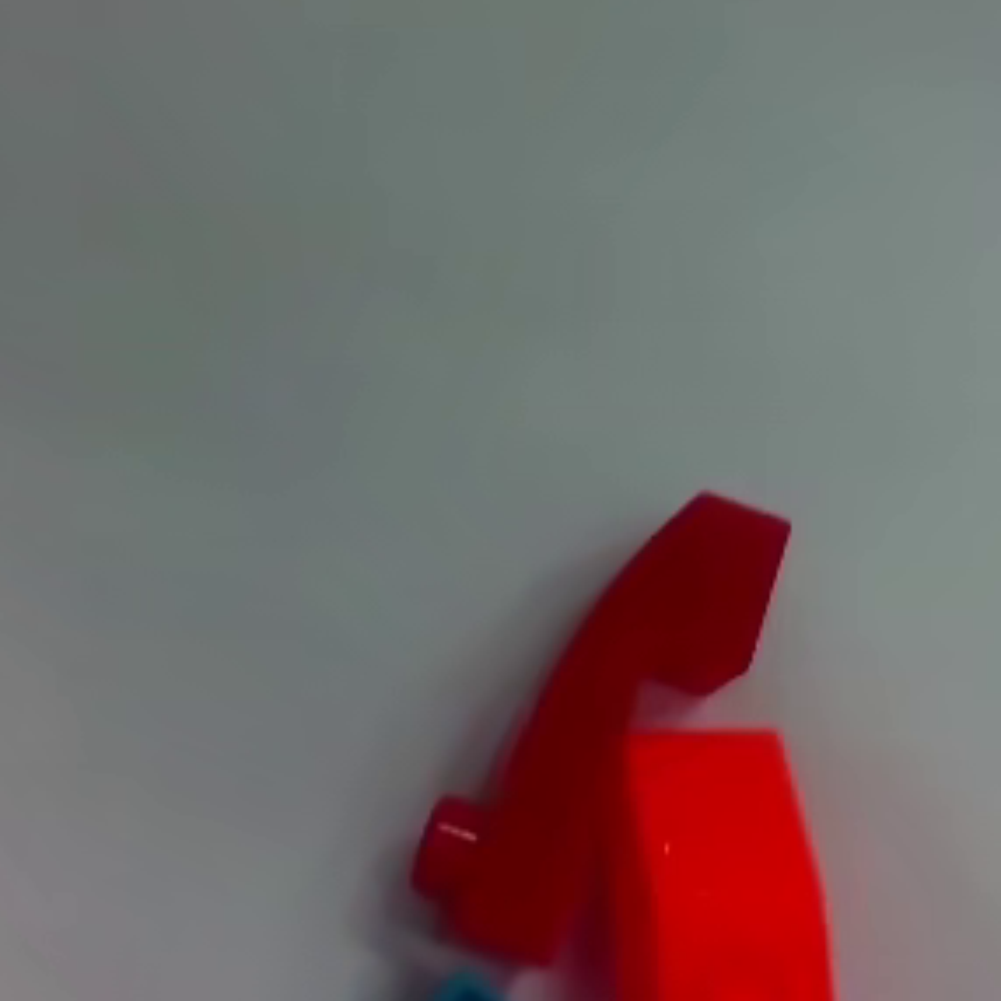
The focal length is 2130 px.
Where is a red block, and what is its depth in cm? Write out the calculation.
Location: (715, 883)
Edges: (610, 909), (820, 899)
Size in the image = √((820 − 610)² + (909 − 899)²) = 210 px
Actual size ≈ 1.9 cm
Distance = focal length × actual size / size in the image = 2130 × 1.9 / 210 = 19.3 cm
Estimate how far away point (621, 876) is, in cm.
19.6
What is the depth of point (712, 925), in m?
0.190
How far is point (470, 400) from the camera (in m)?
0.215
